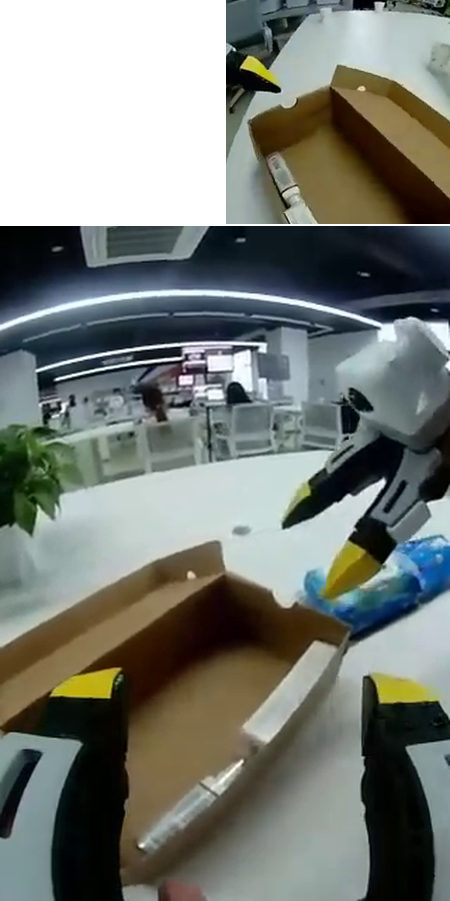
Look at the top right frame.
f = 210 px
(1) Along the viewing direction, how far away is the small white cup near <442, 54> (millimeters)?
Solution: about 557 millimeters
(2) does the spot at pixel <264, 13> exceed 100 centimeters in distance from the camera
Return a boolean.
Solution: true
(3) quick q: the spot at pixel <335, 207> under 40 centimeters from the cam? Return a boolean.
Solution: true
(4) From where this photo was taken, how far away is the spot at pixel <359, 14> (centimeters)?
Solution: about 128.6 centimeters
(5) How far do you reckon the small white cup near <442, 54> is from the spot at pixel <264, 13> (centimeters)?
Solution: about 201.6 centimeters
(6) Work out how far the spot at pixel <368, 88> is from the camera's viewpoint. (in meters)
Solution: about 0.417 meters
